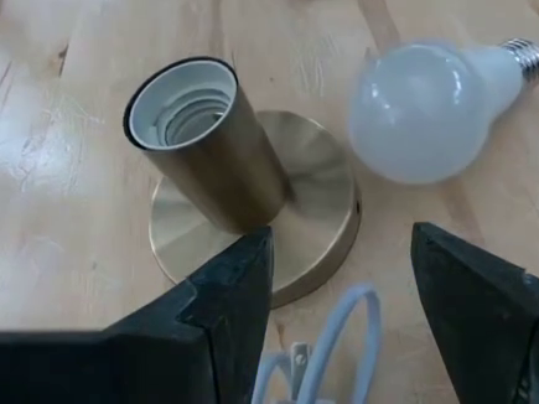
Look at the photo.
Q: Starting above the brass socket at pixel x=236, y=181, does the gripper need to move left in the image to reach the lightbulb at pixel x=425, y=105? Answer in JSON.
A: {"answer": "no"}
Q: If a divider were set up midway between the lightbulb at pixel x=425, y=105 and the brass socket at pixel x=236, y=181, which compartment would the brass socket at pixel x=236, y=181 end up in, from the camera's view: left or right? Answer in JSON.
A: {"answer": "left"}
Q: If a printer prints this photo starting from its bottom edge, which of the brass socket at pixel x=236, y=181 or the lightbulb at pixel x=425, y=105 gets printed first? Answer in JSON.
A: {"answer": "the brass socket"}
